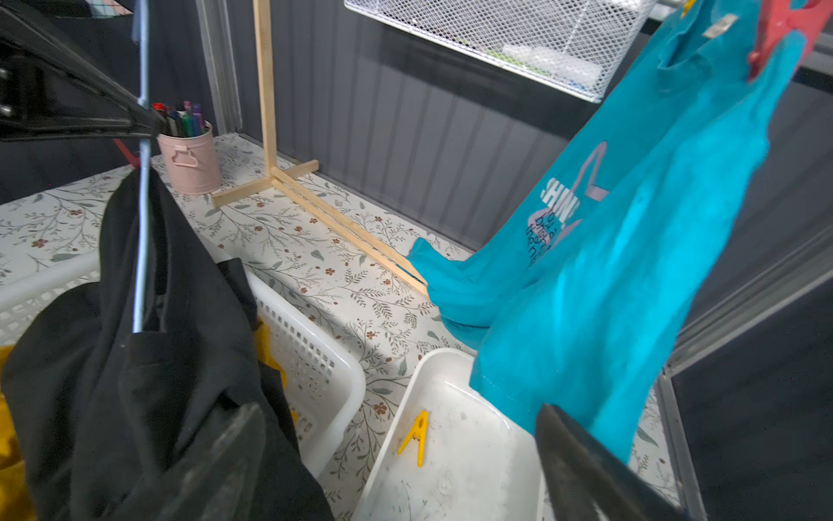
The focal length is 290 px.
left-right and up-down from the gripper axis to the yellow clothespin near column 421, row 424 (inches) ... right 0.8, then down 10.1
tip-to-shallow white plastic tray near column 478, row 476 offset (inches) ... right 3.5, then down 11.5, then forward 5.6
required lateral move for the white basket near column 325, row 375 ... left
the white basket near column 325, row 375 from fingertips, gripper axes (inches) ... left 3.7, then down 7.1, then forward 7.2
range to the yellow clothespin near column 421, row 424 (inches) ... 14.6
